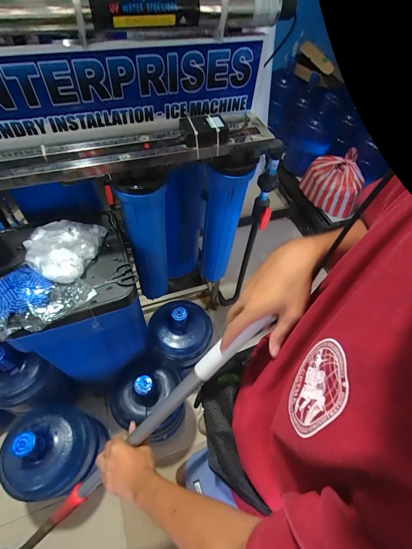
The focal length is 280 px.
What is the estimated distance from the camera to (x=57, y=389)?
1.009m

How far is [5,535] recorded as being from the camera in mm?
961

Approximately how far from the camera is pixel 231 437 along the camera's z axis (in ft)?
1.397

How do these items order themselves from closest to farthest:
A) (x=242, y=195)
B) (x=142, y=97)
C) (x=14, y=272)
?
(x=142, y=97) → (x=14, y=272) → (x=242, y=195)

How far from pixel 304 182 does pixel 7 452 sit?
1849 millimetres

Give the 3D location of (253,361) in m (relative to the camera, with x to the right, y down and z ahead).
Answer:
(0.076, 0.139, 0.450)

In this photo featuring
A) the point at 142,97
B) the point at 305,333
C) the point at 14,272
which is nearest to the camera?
the point at 305,333

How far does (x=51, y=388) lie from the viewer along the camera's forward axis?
0.989m

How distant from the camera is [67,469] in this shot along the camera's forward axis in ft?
2.642

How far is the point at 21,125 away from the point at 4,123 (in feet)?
0.094

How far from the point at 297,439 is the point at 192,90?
676 mm

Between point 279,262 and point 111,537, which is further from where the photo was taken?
point 111,537

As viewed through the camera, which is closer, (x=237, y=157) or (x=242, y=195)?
(x=237, y=157)

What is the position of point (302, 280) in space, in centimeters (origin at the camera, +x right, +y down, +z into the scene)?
(11.1, 0.7, 32.2)

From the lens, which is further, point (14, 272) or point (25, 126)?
point (14, 272)

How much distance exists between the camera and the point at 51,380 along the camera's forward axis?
0.989m

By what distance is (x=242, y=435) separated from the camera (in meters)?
0.391

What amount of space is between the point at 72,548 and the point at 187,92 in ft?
4.768

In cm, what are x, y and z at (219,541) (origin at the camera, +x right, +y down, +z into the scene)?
(1.4, 27.8, 29.3)

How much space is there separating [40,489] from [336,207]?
1785mm

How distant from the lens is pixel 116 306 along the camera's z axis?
2.246 ft

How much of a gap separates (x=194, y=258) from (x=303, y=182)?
0.903 m

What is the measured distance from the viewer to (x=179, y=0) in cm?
48.6
